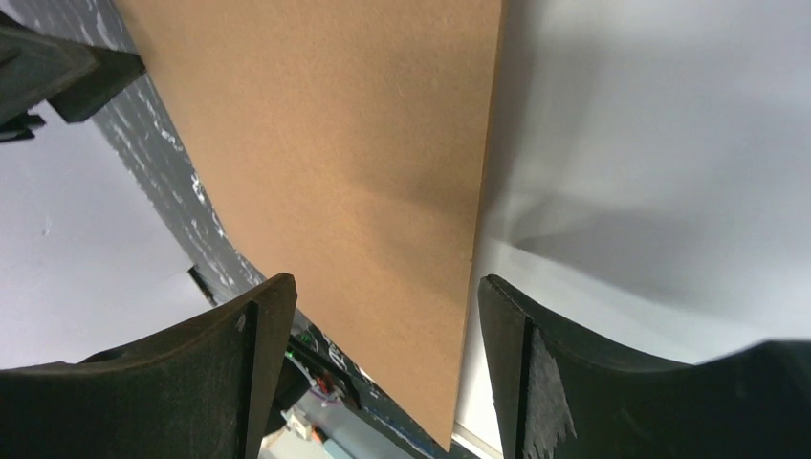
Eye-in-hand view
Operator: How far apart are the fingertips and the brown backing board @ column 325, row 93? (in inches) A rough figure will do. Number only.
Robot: 4
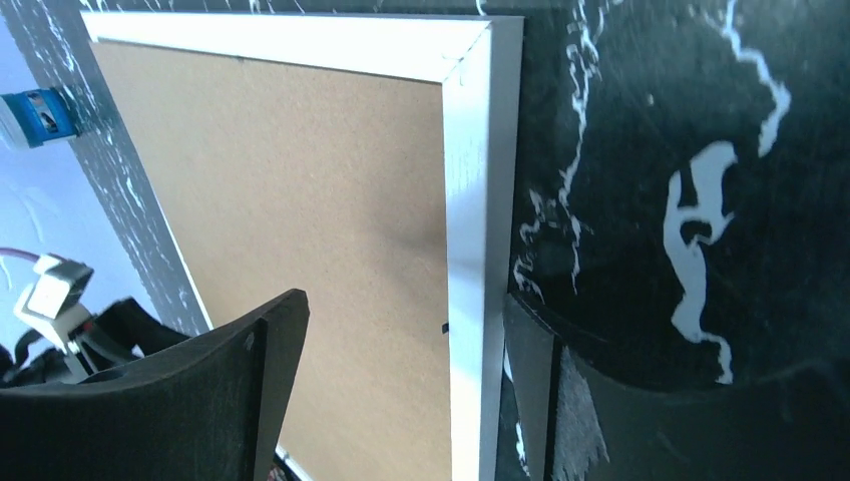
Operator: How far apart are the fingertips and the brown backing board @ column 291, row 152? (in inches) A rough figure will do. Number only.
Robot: 4
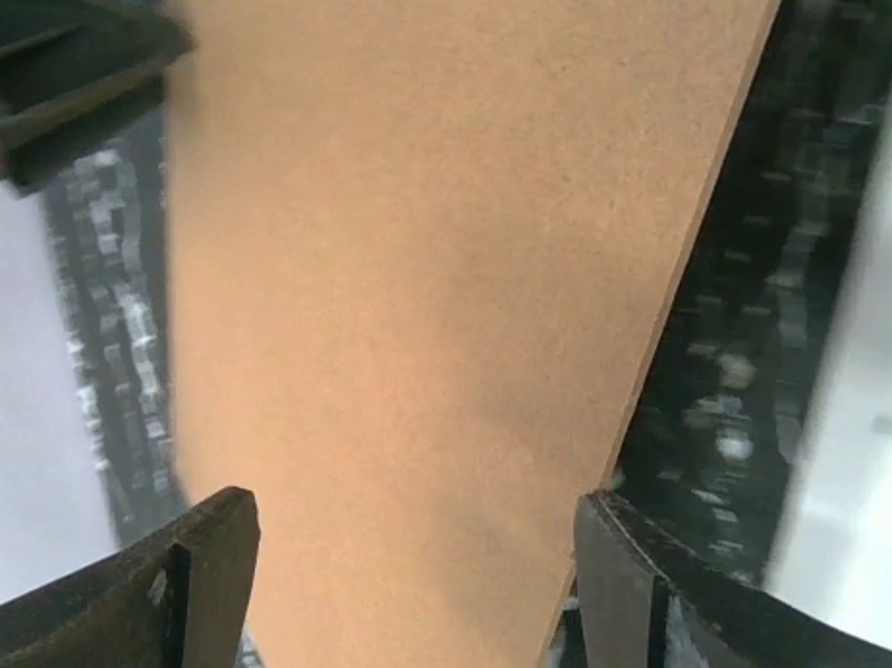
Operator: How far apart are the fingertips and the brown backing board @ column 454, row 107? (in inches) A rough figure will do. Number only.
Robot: 5
